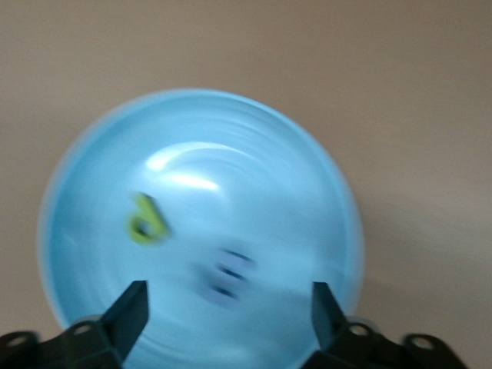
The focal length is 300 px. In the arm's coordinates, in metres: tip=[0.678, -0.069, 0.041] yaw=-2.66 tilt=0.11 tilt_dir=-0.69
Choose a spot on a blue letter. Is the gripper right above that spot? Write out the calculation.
Blue letter: at (227, 272)
Where the gripper would land: (236, 279)
Gap right in the picture ≈ -0.005 m
Gap up in the picture ≈ 0.005 m
Picture right, in the arm's axes = (cos(yaw), sin(yaw)) = (cos(-2.66), sin(-2.66)) = (-0.886, -0.463)
Picture up, in the arm's axes = (-sin(yaw), cos(yaw)) = (0.463, -0.886)
Move = gap right * picture right + gap up * picture up = -0.005 * (-0.886, -0.463) + 0.005 * (0.463, -0.886) = (0.007, -0.002) m
Goal = tip + move = (0.678, -0.069) + (0.007, -0.002) = (0.685, -0.071) m
Distance to move = sqrt(0.007^2 + (-0.002)^2) = 0.007 m
Lined up (within 0.02 m)? 0.007 < 0.02, so yes
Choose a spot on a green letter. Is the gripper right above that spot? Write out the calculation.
Green letter: at (146, 222)
Where the gripper would land: (236, 279)
Gap right in the picture ≈ -0.061 m
Gap up in the picture ≈ 0.040 m
Picture right, in the arm's axes = (cos(yaw), sin(yaw)) = (cos(-2.66), sin(-2.66)) = (-0.886, -0.463)
Picture up, in the arm's axes = (-sin(yaw), cos(yaw)) = (0.463, -0.886)
Move = gap right * picture right + gap up * picture up = -0.061 * (-0.886, -0.463) + 0.040 * (0.463, -0.886) = (0.073, -0.007) m
Goal = tip + move = (0.678, -0.069) + (0.073, -0.007) = (0.751, -0.076) m
Distance to move = sqrt(0.073^2 + (-0.007)^2) = 0.073 m
Lined up (within 0.02 m)? 0.073 >= 0.02, so no
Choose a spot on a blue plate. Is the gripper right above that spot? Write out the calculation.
Blue plate: at (307, 177)
Where the gripper would land: (236, 279)
Gap right in the picture ≈ 0.048 m
Gap up in the picture ≈ 0.068 m
Picture right, in the arm's axes = (cos(yaw), sin(yaw)) = (cos(-2.66), sin(-2.66)) = (-0.886, -0.463)
Picture up, in the arm's axes = (-sin(yaw), cos(yaw)) = (0.463, -0.886)
Move = gap right * picture right + gap up * picture up = 0.048 * (-0.886, -0.463) + 0.068 * (0.463, -0.886) = (-0.011, -0.082) m
Goal = tip + move = (0.678, -0.069) + (-0.011, -0.082) = (0.667, -0.151) m
Distance to move = sqrt((-0.011)^2 + (-0.082)^2) = 0.083 m
Lined up (within 0.02 m)? 0.083 >= 0.02, so no
